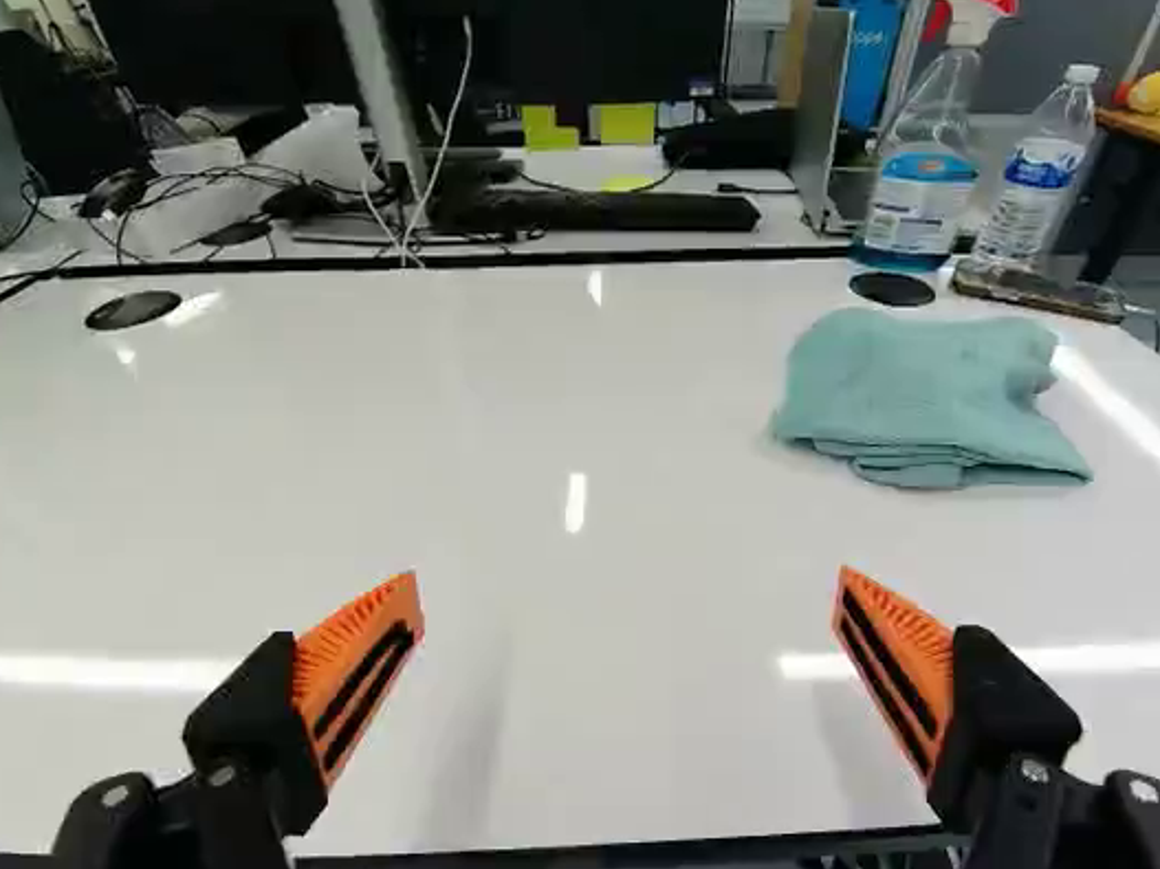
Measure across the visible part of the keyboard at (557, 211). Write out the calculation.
Actual size ~ 43.1 cm
Edge pixels: (432, 211), (756, 211)
Size in pixels = 756 - 432 = 324 px
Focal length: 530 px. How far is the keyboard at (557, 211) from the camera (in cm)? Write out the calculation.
Distance from the camera = focal length * actual size / size in pixels = 530 * 43.1 / 324 = 70.5 cm
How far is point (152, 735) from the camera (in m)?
0.227
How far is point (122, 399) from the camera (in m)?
0.431
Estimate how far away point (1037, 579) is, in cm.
29.1
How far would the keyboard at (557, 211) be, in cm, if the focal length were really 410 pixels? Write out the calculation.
Distance from the camera = focal length * actual size / size in pixels = 410 * 43.1 / 324 = 54.5 cm
